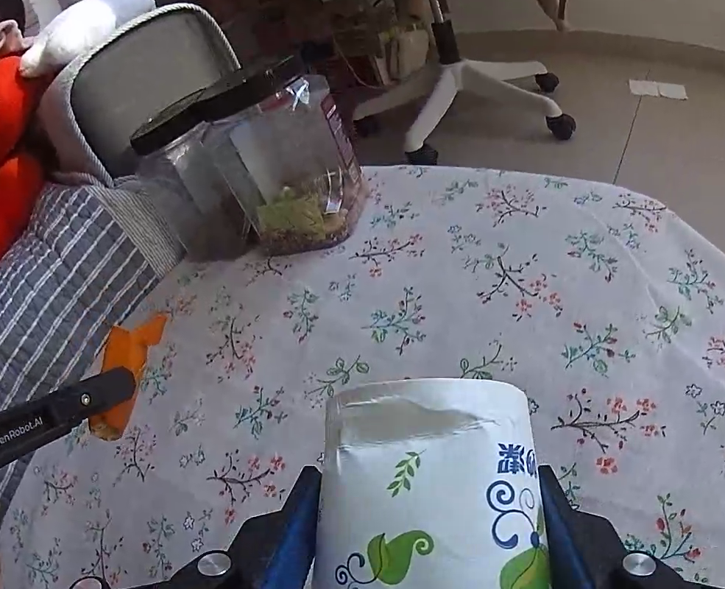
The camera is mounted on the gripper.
> How far is point (580, 86) from point (521, 373)? [millimeters] Format: JSON
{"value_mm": 1199}
> I need to know: is the upturned paper cup at (430, 570) over 110 mm from the camera? Format: JSON
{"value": false}
> Distance from the upturned paper cup at (430, 570) to point (418, 423)? [millimeters] Format: JSON
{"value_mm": 32}
> Camera distance of point (521, 373)? [millimeters] Format: JSON
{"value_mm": 240}
> Guess how far point (418, 423) is from the lens. [millimeters] Format: JSON
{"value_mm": 96}
> Camera distance of point (511, 87)? [millimeters] Format: JSON
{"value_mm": 928}
